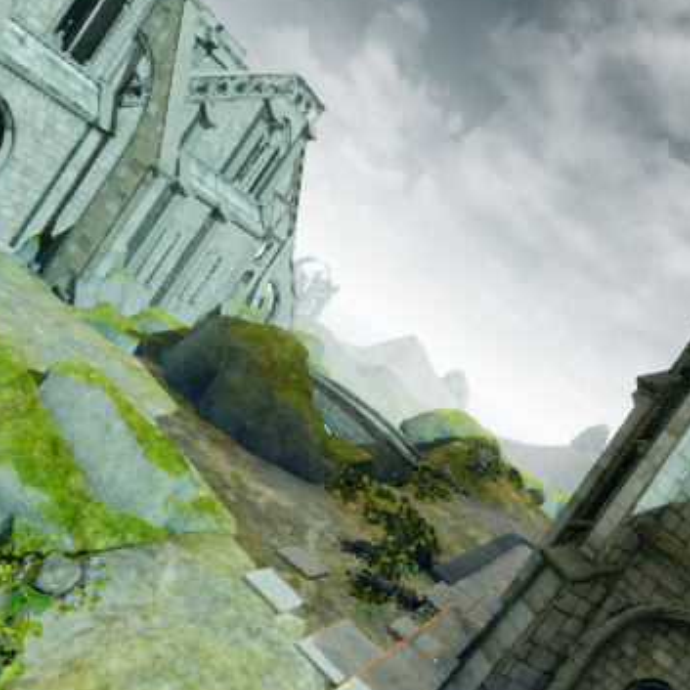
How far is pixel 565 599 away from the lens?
989 centimetres

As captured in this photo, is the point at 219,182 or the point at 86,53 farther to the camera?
the point at 219,182

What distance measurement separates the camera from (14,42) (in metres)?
21.0

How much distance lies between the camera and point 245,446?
64.8 ft

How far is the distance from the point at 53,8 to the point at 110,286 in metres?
9.49

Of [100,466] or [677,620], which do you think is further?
[100,466]

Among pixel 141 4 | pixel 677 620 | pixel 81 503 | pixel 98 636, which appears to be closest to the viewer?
pixel 98 636

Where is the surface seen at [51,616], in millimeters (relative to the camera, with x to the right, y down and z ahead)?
(-4021, 3755, 8945)

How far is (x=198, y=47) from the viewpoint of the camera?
3012 cm

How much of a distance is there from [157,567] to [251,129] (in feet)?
84.0

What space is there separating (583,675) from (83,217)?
21337 millimetres

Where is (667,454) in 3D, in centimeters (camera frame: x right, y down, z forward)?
(526, 178, 982)

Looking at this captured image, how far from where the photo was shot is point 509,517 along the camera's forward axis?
35193mm

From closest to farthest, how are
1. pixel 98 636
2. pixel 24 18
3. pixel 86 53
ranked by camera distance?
pixel 98 636 → pixel 24 18 → pixel 86 53

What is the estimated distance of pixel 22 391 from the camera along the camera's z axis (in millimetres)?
12392

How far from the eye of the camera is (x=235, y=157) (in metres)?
31.9

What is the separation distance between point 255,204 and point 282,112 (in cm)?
506

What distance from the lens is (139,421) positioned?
12772 millimetres

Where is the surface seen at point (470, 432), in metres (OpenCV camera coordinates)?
(8.35, 5.80, 40.82)

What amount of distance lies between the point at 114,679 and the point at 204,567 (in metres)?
3.26

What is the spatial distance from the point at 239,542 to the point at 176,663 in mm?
4482

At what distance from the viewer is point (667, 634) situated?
9.88 meters

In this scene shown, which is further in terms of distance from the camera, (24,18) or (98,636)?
(24,18)
